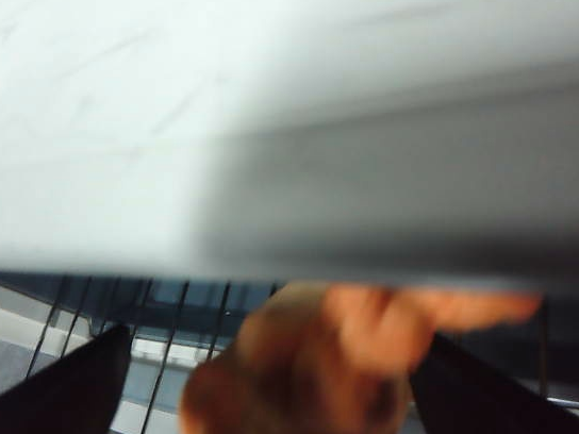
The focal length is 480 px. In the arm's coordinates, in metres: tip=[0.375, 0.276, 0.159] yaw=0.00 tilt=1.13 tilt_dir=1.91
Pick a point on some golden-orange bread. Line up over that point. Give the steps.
Golden-orange bread: pixel (300, 393)
Going straight down, the gripper lands at: (269, 337)
Offset right in the image ≈ 0.013 m
Offset up in the image ≈ -0.018 m
Image right, in the arm's axes = (cos(yaw), sin(yaw)) = (cos(0.00), sin(0.00)) = (1.000, 0.000)
Image up, in the arm's axes = (-sin(yaw), cos(yaw)) = (0.000, 1.000)
Move = offset right * image right + offset up * image up = 0.013 * (1.000, 0.000) + (-0.018) * (0.000, 1.000) = (0.013, -0.018) m
Target = tip + move = (0.375, 0.276) + (0.013, -0.018) = (0.388, 0.258) m
Distance to move = sqrt(0.013^2 + (-0.018)^2) = 0.022 m
Lined up before moving (within 0.02 m)? 0.022 >= 0.02, so no
